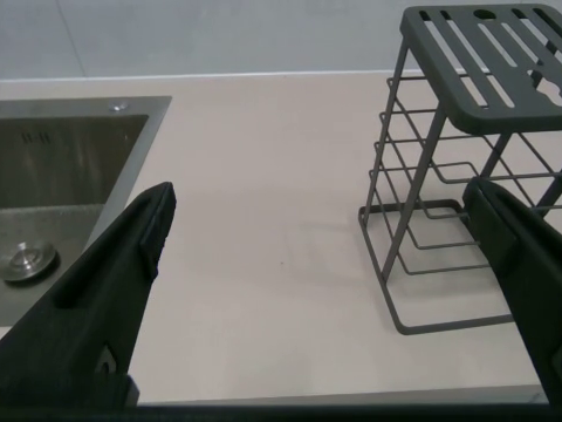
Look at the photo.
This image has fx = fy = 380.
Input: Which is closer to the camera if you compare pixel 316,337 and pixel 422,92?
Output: Pixel 316,337
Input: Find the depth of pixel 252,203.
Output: 408mm
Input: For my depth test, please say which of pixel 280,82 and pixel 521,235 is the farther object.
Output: Pixel 280,82
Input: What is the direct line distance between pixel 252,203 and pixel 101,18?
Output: 425mm
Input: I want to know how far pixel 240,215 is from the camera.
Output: 396mm
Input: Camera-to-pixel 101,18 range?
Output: 596mm
